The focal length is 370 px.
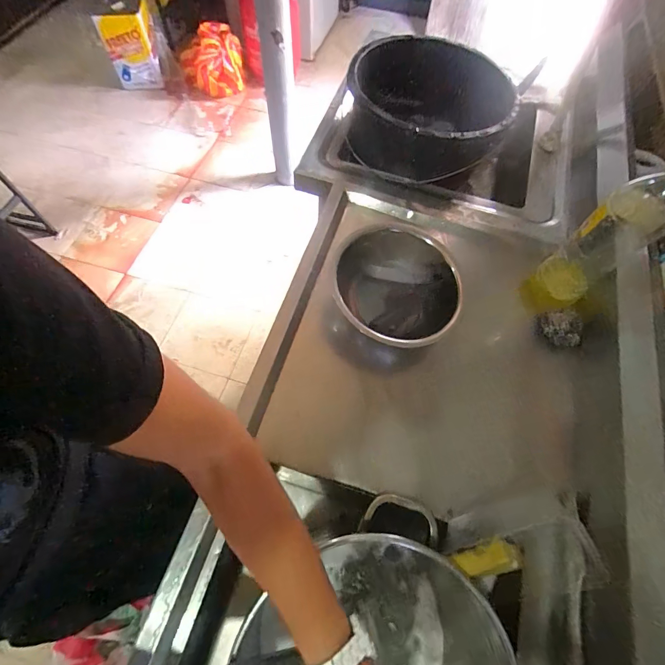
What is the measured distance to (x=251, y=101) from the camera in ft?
6.55

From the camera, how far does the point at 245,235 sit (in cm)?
175.3

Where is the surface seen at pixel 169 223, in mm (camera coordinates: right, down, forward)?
(-734, -490, 1683)

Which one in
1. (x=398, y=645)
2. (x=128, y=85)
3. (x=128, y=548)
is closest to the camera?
(x=128, y=548)

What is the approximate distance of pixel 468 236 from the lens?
74.5 centimetres

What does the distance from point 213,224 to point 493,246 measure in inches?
53.72

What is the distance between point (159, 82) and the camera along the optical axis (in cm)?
202.2

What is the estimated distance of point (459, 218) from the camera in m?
0.73

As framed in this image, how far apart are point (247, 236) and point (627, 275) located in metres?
1.51

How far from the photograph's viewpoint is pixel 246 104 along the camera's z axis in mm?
1996

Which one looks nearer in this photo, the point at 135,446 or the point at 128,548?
the point at 135,446

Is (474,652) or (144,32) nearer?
(474,652)

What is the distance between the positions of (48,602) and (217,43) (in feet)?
7.40

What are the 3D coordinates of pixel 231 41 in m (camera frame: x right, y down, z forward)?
(-0.500, -1.440, 1.848)

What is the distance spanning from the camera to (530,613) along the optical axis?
0.48m

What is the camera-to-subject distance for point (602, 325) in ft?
1.97

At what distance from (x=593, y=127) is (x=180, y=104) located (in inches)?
75.25

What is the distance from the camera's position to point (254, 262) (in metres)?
1.74

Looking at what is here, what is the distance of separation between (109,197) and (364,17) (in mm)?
1868

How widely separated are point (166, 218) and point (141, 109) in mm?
801

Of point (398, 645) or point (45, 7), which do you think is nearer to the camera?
point (398, 645)

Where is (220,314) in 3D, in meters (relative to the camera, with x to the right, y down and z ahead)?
(-0.451, -0.073, 1.497)

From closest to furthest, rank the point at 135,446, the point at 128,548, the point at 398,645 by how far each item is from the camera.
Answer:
the point at 135,446 < the point at 128,548 < the point at 398,645
